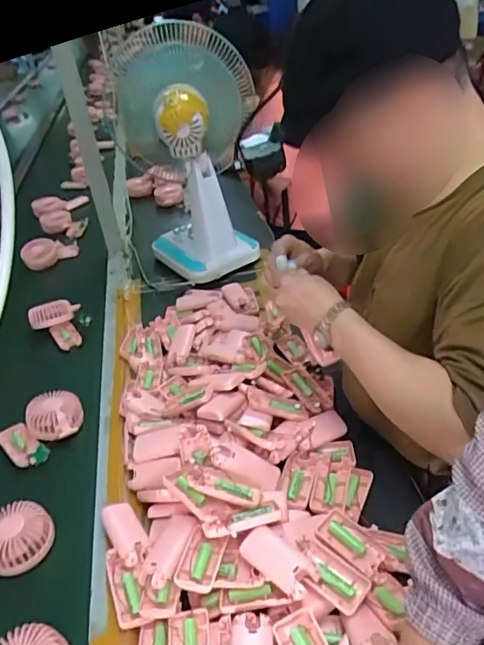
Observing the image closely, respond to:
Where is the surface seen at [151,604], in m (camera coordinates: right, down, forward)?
(-0.103, 0.320, 0.570)

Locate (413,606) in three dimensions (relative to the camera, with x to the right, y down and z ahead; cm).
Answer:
(13.4, 22.2, 39.3)

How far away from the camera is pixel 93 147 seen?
55.57 inches

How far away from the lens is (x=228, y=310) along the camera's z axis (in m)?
1.050

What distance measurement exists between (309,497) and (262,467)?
0.248ft

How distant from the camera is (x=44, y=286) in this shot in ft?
4.544

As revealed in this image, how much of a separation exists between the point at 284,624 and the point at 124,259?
1054mm

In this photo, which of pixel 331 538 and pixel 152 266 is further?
pixel 152 266

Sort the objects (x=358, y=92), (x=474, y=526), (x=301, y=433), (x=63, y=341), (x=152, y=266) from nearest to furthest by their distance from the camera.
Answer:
(x=474, y=526) < (x=358, y=92) < (x=301, y=433) < (x=63, y=341) < (x=152, y=266)

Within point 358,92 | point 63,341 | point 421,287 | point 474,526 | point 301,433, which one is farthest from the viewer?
point 63,341

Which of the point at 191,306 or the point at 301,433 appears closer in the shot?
the point at 301,433

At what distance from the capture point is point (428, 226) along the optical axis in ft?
2.069

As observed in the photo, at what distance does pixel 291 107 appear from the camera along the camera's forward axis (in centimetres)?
63.9

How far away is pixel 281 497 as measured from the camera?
663mm

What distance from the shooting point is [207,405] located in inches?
29.88

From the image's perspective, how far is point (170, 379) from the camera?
0.890 meters

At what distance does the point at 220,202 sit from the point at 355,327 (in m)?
0.673

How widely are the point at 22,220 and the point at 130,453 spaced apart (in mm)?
1064

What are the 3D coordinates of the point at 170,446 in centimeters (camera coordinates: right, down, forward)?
(-10.3, 17.8, 72.7)

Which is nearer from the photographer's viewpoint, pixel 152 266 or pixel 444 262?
pixel 444 262

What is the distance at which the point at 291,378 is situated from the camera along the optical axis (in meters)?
0.855

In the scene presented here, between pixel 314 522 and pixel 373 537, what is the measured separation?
7.1 cm

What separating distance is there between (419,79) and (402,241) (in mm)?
191
